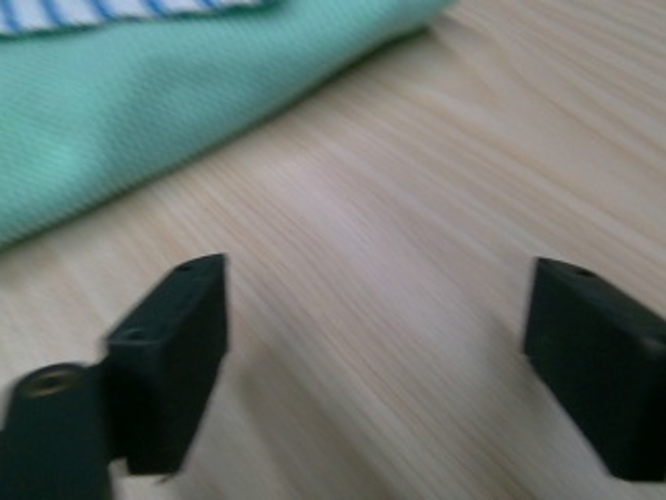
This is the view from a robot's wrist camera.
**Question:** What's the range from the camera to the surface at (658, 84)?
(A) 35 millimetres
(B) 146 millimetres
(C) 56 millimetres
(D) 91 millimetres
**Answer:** (B)

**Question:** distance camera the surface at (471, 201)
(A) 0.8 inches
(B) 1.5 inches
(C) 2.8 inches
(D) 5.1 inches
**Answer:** (D)

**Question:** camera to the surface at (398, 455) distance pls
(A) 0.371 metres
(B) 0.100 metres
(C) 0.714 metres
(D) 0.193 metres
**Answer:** (B)

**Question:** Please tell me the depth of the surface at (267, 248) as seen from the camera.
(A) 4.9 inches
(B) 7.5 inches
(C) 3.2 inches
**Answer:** (A)

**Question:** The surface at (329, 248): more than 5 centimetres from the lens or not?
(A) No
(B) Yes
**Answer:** (B)

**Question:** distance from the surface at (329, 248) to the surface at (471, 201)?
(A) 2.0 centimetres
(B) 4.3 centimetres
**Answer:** (B)

